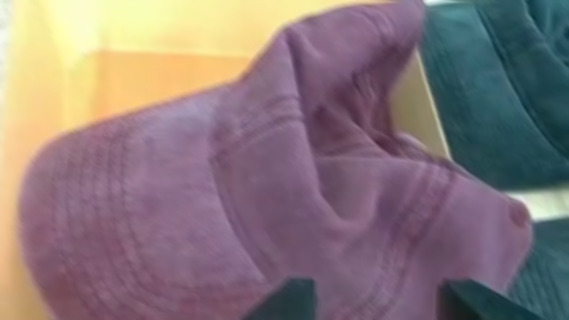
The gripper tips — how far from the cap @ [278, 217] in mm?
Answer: 79
